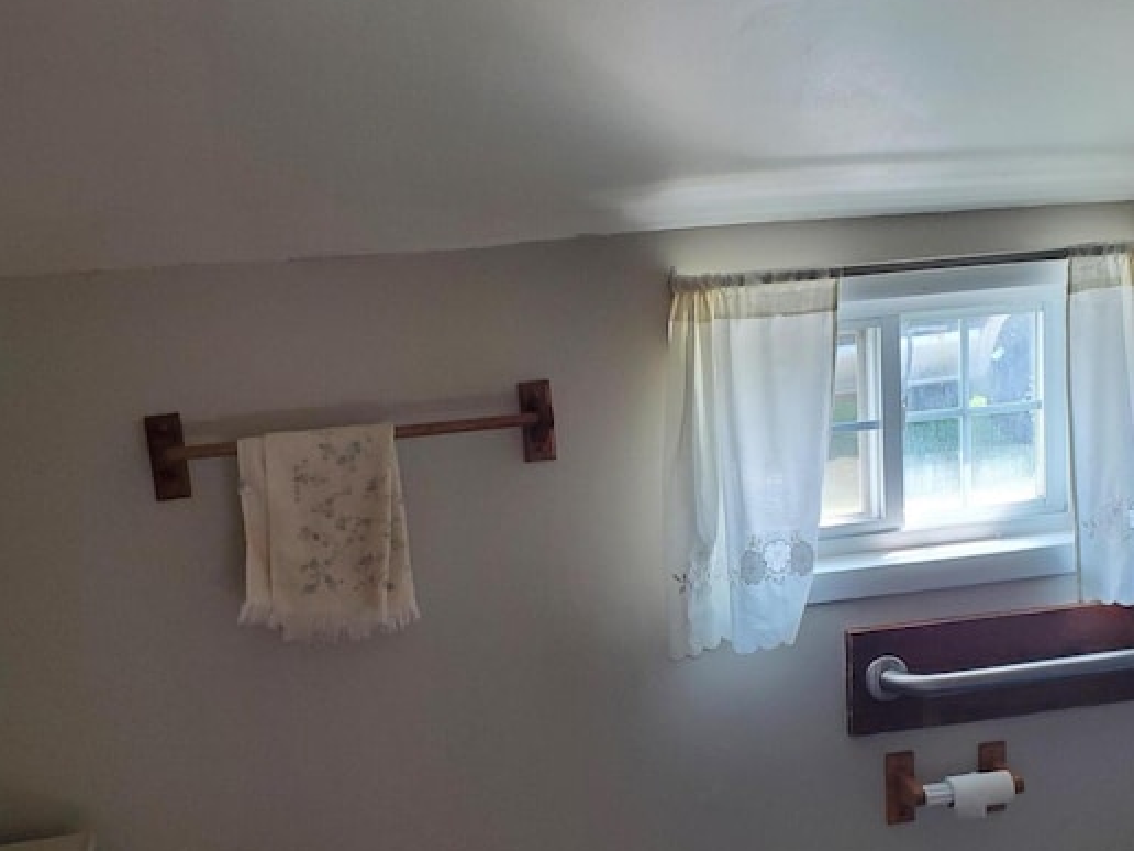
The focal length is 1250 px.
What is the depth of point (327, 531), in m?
1.827
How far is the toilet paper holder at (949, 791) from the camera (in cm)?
215.4
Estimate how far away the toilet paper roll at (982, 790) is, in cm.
209.0
